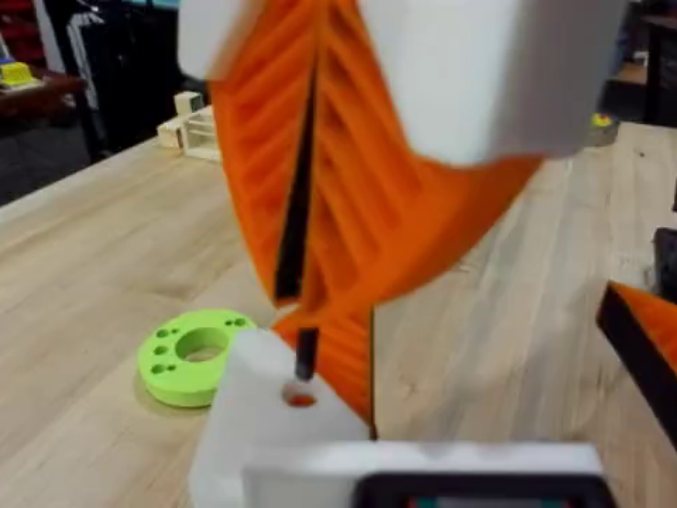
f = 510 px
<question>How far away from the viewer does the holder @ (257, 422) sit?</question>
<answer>10.3 cm.</answer>
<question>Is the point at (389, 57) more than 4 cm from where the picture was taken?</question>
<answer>Yep.</answer>
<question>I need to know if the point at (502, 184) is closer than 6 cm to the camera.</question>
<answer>Nope.</answer>
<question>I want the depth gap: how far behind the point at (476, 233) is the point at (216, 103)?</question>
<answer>Just about 3.8 cm.</answer>
